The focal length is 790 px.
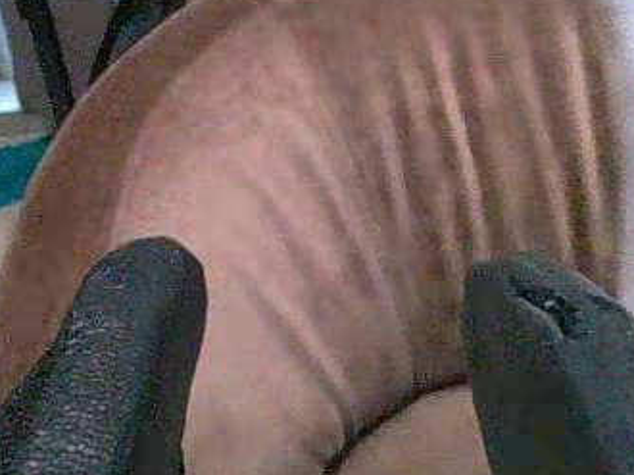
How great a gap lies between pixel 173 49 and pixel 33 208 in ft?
0.521

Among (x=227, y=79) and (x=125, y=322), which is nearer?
(x=125, y=322)

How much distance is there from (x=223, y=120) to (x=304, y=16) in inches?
4.50

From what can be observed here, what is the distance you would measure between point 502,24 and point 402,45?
0.080 m

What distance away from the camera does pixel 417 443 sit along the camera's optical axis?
2.071ft

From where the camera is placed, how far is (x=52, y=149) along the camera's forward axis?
52.4 centimetres

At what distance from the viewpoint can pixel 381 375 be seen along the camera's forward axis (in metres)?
0.626

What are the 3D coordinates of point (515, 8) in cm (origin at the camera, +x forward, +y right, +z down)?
(60.7, 15.3, -17.6)

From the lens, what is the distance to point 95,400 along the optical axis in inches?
2.50

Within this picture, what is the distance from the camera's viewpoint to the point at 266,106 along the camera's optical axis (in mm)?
552

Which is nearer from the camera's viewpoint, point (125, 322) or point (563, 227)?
point (125, 322)

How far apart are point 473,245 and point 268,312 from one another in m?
0.194

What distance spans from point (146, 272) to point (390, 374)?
0.568 meters

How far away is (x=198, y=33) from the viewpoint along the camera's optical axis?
56.9cm

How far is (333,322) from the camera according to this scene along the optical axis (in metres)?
0.575

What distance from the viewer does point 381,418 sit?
653mm

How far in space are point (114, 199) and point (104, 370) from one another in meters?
0.423

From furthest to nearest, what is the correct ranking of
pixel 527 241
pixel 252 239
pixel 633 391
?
pixel 527 241 > pixel 252 239 > pixel 633 391

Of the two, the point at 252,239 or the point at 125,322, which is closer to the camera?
the point at 125,322

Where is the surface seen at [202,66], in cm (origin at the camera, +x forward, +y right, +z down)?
(54.8, -8.1, -12.1)

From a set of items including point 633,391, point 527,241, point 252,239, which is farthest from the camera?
point 527,241

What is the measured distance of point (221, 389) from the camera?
1.543ft

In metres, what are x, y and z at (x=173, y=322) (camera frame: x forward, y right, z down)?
(0.077, -0.014, 0.008)
